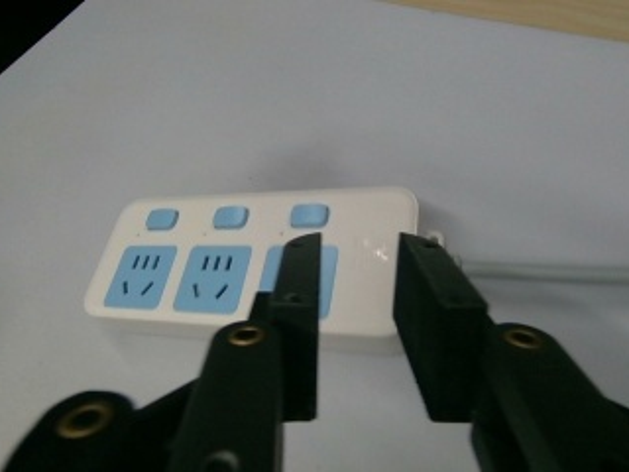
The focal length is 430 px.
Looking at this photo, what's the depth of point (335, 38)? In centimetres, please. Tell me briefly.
Roughly 30.8 centimetres from the viewpoint.
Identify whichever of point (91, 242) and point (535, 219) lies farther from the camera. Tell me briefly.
The farther one is point (91, 242).
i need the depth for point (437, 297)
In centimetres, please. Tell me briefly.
That's 7.5 centimetres.
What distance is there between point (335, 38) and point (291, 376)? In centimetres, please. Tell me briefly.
About 28.7 centimetres.
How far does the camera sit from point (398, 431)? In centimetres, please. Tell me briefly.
17.0 centimetres, roughly.
